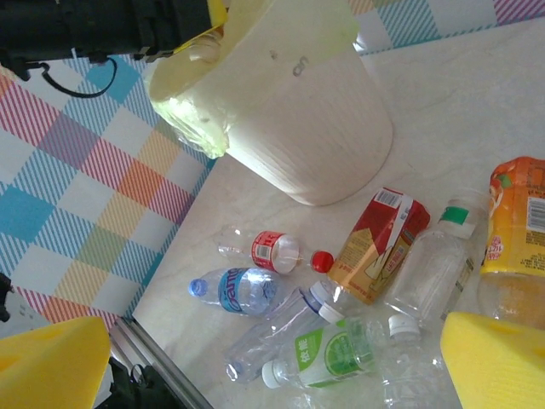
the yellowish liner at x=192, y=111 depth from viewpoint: 38 centimeters
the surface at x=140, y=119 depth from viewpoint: 78 centimeters
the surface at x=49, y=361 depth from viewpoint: 7 centimeters
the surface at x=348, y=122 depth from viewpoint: 44 centimeters
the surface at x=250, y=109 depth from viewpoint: 38 centimeters
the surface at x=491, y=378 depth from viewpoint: 7 centimeters
